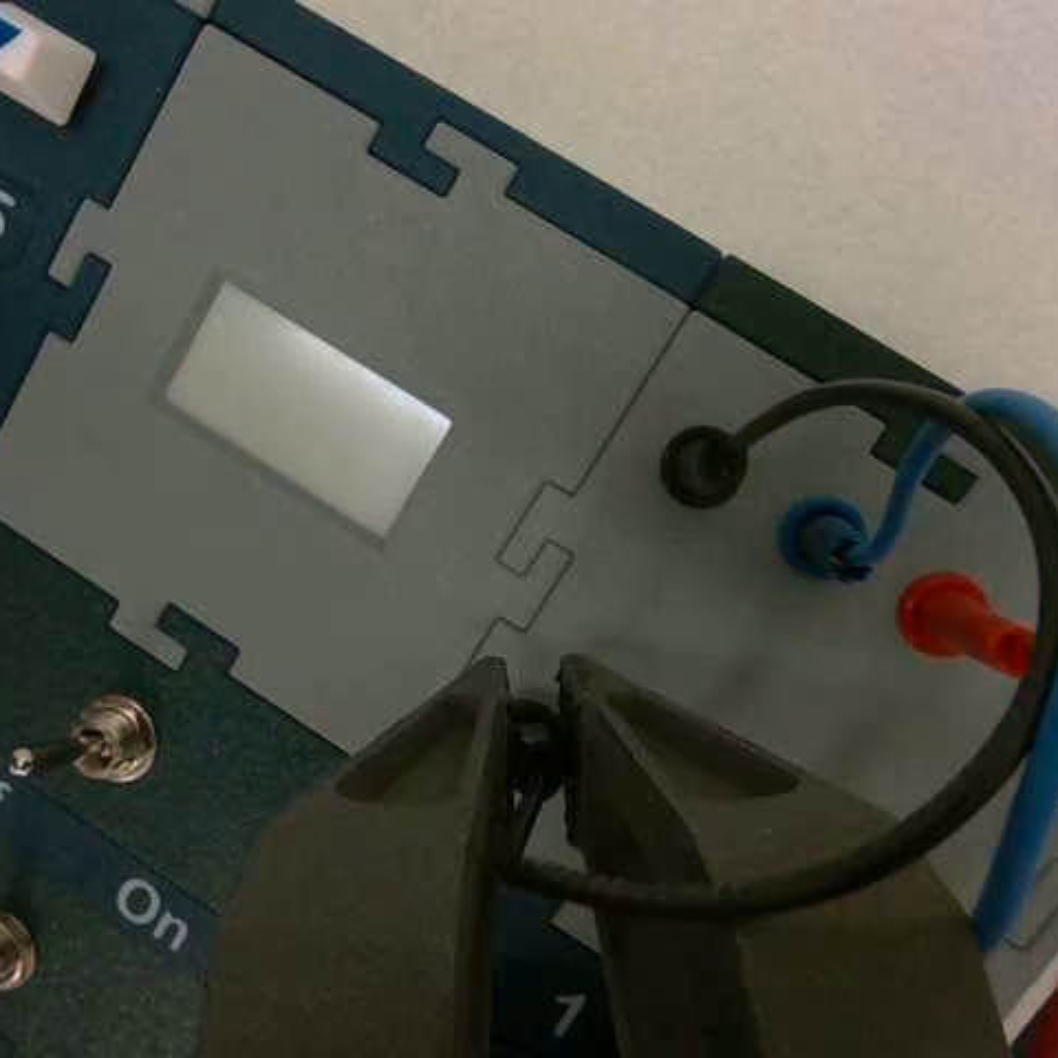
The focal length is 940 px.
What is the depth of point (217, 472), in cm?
17.2
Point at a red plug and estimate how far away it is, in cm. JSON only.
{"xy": [953, 627], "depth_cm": 14.7}
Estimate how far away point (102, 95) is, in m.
0.168
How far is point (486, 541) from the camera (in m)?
0.165
